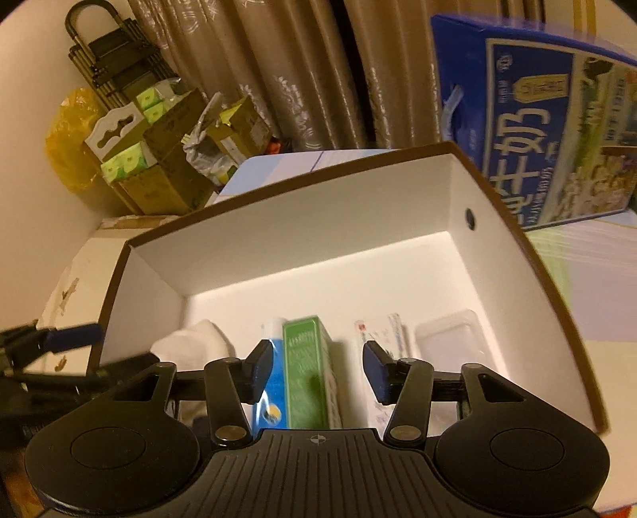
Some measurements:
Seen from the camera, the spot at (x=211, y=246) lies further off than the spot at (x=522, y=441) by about 0.245 m.
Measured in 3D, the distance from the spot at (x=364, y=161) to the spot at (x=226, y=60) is 1.437 m.
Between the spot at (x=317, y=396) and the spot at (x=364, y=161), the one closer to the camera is the spot at (x=317, y=396).
